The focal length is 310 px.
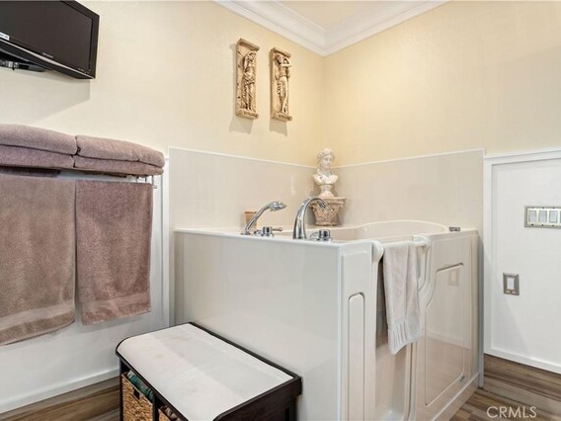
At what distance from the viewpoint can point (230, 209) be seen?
2.14 m

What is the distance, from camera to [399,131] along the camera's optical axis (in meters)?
2.34

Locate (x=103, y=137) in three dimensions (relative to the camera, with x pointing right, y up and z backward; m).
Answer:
(-0.92, 0.38, -1.59)

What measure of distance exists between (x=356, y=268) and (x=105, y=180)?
129 cm

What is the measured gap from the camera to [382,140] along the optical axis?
244cm

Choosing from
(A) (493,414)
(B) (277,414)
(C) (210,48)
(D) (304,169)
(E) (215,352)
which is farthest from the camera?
(D) (304,169)

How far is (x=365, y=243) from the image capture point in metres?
1.11

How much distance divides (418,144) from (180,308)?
191 centimetres

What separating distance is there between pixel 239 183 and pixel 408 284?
1.31 meters

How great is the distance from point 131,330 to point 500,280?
2102 millimetres

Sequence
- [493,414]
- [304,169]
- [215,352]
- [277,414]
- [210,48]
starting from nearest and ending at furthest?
[277,414]
[215,352]
[493,414]
[210,48]
[304,169]

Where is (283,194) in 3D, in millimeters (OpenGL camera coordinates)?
(23, 129, -2498)

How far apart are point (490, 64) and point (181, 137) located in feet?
6.29

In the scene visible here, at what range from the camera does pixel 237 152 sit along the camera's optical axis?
87.5 inches

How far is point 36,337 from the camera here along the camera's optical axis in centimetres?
135

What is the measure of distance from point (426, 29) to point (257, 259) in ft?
6.68

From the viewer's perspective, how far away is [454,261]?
1683mm

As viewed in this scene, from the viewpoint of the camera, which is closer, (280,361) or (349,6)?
(280,361)

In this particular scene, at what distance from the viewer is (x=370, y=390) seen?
1.12 metres

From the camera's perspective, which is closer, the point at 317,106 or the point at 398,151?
the point at 398,151

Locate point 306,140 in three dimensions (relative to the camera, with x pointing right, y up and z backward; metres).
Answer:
(0.22, 0.60, -2.73)

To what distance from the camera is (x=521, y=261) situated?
70.8 inches

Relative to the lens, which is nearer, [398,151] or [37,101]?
[37,101]
